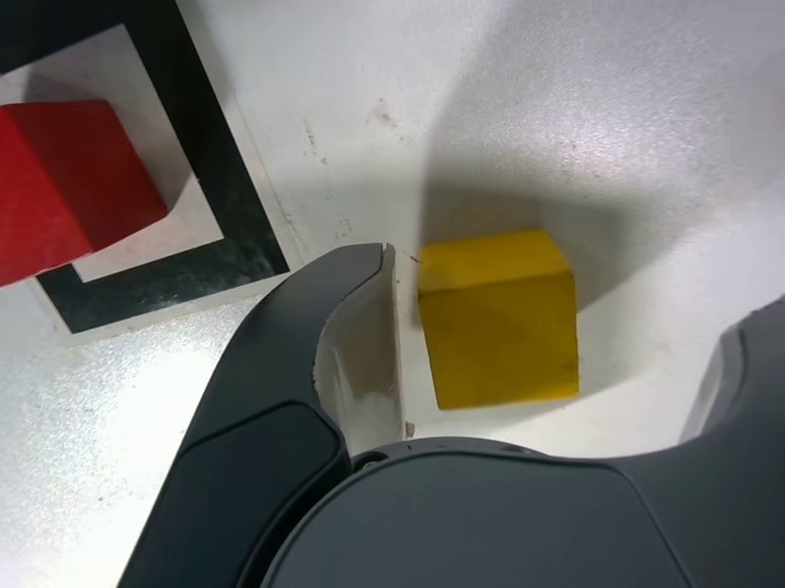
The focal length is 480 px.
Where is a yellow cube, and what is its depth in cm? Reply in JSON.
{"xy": [497, 294], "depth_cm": 12.1}
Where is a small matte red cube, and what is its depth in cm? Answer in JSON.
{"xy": [77, 189], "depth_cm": 12.7}
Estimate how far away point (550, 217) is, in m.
0.15
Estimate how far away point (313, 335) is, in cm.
8.3
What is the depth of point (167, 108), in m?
0.15
